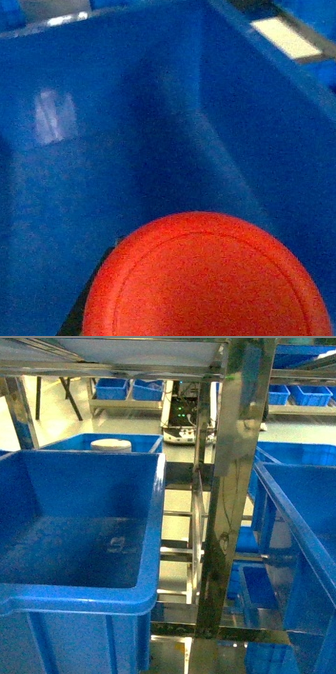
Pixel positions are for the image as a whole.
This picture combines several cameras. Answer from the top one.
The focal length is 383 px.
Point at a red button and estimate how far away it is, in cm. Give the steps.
Location: (207, 305)
Endpoints: (87, 303), (323, 303)
Apparent size = 323 - 87 = 236 px
Real size ≈ 4.0 cm
Distance from the camera = focal length × real size / apparent size = 383 × 4.0 / 236 = 6.5 cm
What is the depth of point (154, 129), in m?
0.571
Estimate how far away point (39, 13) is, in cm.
77.2
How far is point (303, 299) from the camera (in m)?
0.063
